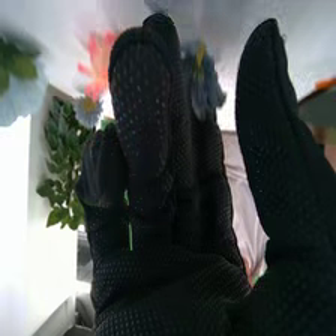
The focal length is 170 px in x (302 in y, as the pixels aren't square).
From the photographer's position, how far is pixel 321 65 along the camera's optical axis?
0.100m

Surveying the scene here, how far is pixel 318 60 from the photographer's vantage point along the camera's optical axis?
3.80 inches

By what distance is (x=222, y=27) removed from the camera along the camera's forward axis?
0.085m

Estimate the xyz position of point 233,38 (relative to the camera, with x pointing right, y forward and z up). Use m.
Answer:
(0.034, 0.090, 0.039)

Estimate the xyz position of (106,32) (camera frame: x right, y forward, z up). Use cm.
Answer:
(-3.8, 10.0, 4.5)

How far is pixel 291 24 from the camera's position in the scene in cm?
7.7

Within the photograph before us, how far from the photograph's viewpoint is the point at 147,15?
0.085 m

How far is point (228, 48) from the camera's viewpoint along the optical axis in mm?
97

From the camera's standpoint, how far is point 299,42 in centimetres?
8.6

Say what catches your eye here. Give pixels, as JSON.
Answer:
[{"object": "blue flower", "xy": [204, 83]}, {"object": "coral flower", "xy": [99, 63]}]

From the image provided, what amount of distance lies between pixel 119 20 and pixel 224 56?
0.062 meters

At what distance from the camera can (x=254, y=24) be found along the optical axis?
0.082 meters
